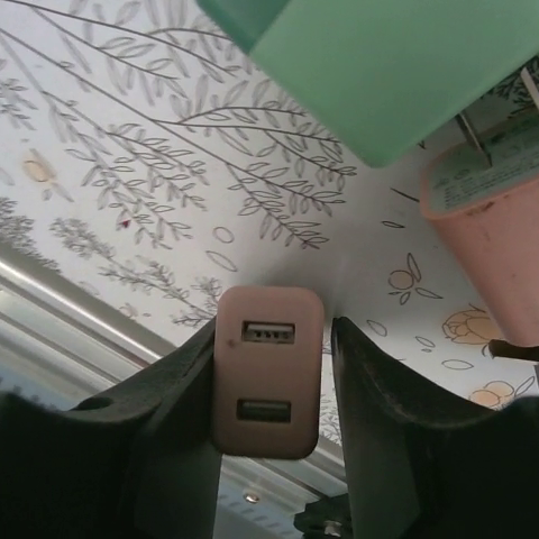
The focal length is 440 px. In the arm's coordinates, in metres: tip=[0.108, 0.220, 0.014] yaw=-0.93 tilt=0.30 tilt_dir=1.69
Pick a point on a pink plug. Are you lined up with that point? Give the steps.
Pink plug: pixel (266, 387)
Spot straight below the gripper: (287, 311)
Gap right in the picture ≈ 0.006 m (measured parallel to the ground, though from here the point appears left of the landing spot)
Gap up in the picture ≈ 0.018 m (measured parallel to the ground, though from here the point appears below the landing spot)
Picture right, in the arm's axes = (cos(yaw), sin(yaw)) = (cos(-0.93), sin(-0.93)) = (0.598, -0.802)
Picture up, in the arm's axes = (-sin(yaw), cos(yaw)) = (0.802, 0.598)
Move = gap right * picture right + gap up * picture up = 0.006 * (0.598, -0.802) + 0.018 * (0.802, 0.598) = (0.018, 0.006) m
Goal = tip + move = (0.108, 0.220) + (0.018, 0.006) = (0.126, 0.226) m
Length of the move = sqrt(0.018^2 + 0.006^2) = 0.019 m
Lined up (within 0.02 m)? 0.019 < 0.02, so yes
